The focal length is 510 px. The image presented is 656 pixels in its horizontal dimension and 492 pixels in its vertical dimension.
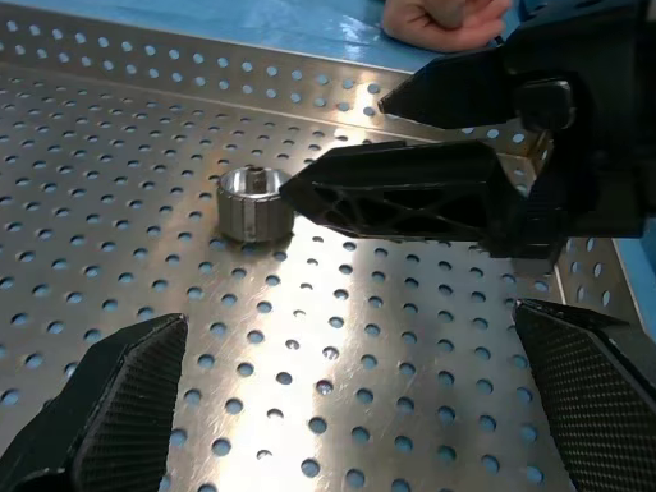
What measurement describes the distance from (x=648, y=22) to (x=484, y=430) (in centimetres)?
16.0

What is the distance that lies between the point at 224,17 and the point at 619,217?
1.389ft

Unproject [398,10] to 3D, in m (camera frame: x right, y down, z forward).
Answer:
(0.062, -0.210, 0.453)

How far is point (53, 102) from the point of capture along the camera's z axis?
32.6cm

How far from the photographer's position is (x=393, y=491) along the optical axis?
18.8 cm

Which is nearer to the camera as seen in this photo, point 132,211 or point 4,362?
point 4,362

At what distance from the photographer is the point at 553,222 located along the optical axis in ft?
0.447

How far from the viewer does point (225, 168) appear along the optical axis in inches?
11.92

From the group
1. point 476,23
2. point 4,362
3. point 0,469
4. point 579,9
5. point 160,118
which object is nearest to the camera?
point 0,469

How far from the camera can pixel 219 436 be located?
18.9 centimetres

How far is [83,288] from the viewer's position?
22.7cm

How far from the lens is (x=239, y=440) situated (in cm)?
19.0

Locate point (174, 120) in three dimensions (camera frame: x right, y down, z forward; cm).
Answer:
(-10.2, -8.3, 33.1)

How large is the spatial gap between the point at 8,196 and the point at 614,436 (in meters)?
0.289

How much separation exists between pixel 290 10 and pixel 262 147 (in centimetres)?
23.7

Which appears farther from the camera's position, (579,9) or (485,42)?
(485,42)

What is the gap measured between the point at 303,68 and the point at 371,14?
0.711ft

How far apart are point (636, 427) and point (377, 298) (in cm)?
18.2

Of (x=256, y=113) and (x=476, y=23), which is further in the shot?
(x=476, y=23)

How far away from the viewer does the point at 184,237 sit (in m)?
0.262

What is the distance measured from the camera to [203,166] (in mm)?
301

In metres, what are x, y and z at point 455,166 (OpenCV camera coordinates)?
(0.034, -0.021, 0.139)

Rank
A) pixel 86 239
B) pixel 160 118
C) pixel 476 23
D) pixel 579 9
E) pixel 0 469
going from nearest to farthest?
1. pixel 0 469
2. pixel 579 9
3. pixel 86 239
4. pixel 160 118
5. pixel 476 23
